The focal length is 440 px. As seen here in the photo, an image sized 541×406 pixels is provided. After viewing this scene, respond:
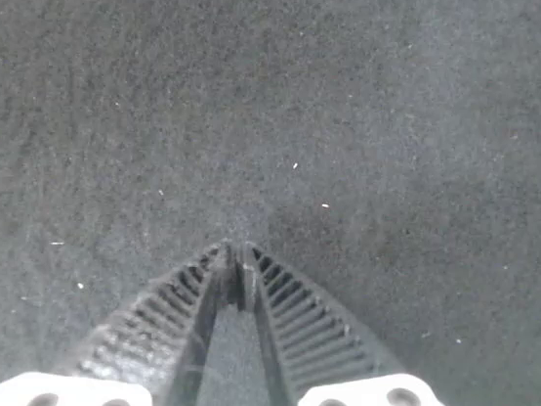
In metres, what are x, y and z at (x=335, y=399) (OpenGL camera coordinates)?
(0.011, -0.034, -0.079)

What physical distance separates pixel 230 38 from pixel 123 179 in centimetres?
5.7

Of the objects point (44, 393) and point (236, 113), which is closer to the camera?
point (44, 393)

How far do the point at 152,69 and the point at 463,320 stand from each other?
0.129 metres

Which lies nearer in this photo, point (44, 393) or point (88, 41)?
point (44, 393)

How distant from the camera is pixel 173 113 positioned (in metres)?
0.142

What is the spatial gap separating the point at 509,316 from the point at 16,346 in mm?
160

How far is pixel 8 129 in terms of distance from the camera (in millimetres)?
149

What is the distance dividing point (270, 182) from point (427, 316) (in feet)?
0.215

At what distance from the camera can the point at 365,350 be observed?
0.303ft

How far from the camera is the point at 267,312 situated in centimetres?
10.5

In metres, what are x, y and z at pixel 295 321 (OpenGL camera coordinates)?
(0.006, -0.027, -0.102)

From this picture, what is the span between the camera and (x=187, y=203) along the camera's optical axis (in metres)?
0.144

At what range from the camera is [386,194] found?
0.144 m

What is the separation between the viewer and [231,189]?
0.144 metres

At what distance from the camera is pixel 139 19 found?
0.470 ft

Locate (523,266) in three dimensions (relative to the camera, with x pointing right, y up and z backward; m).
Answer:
(0.080, -0.020, -0.144)

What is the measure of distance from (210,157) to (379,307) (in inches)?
2.85

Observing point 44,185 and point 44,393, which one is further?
point 44,185

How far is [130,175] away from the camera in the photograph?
14.4 centimetres

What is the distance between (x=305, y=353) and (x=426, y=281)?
6.6 cm
